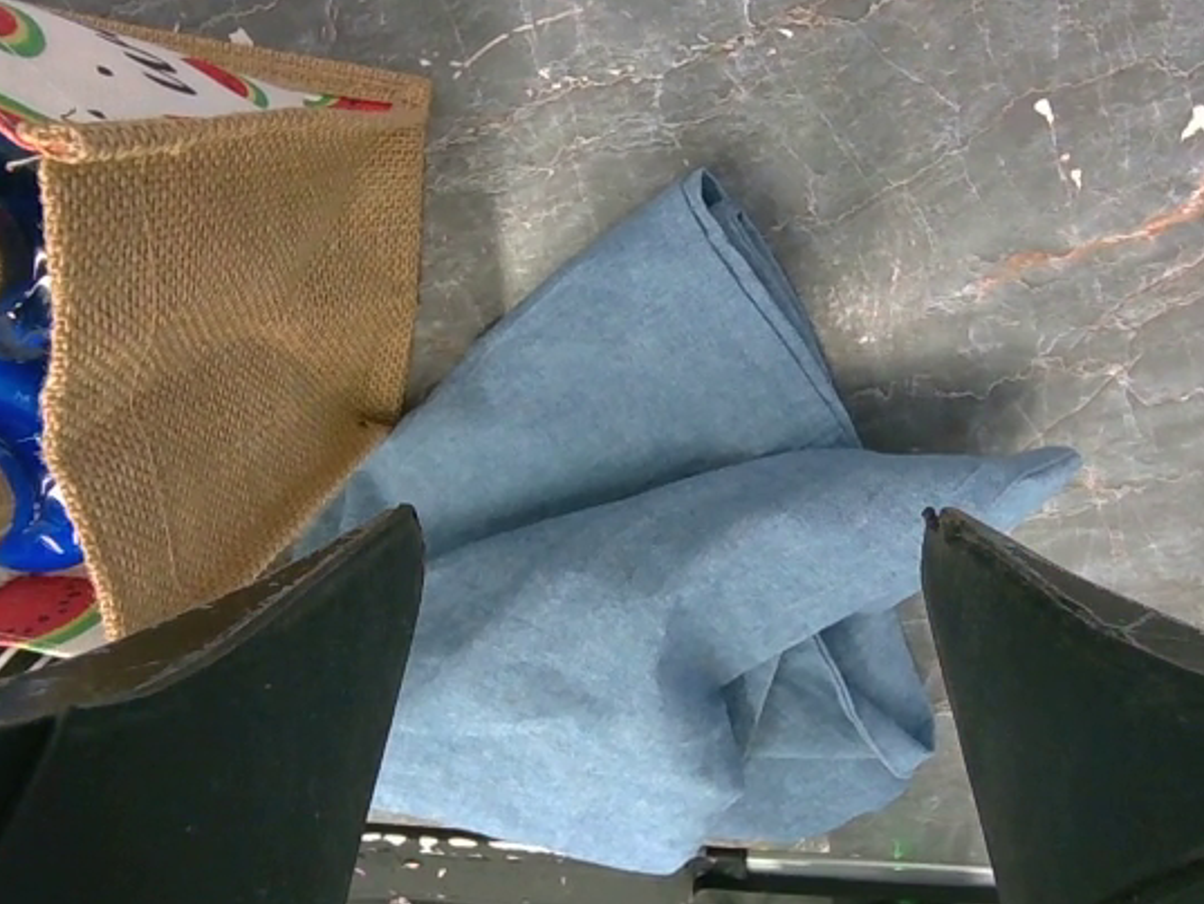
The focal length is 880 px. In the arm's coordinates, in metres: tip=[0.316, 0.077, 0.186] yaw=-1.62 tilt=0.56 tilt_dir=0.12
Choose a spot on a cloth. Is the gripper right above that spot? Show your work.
Cloth: pixel (662, 662)
Spot straight below the gripper: (718, 344)
Gap right in the image ≈ -0.013 m
Gap up in the image ≈ -0.089 m
Image right, in the arm's axes = (cos(yaw), sin(yaw)) = (cos(-1.62), sin(-1.62)) = (-0.049, -0.999)
Image up, in the arm's axes = (-sin(yaw), cos(yaw)) = (0.999, -0.049)
Move = gap right × image right + gap up × image up = -0.013 × (-0.049, -0.999) + (-0.089) × (0.999, -0.049) = (-0.088, 0.017) m
Goal = tip + move = (0.316, 0.077) + (-0.088, 0.017) = (0.228, 0.094) m
Distance to move = √((-0.088)² + 0.017²) = 0.090 m
Lined up (within 0.02 m)? 0.090 ≥ 0.02, so no
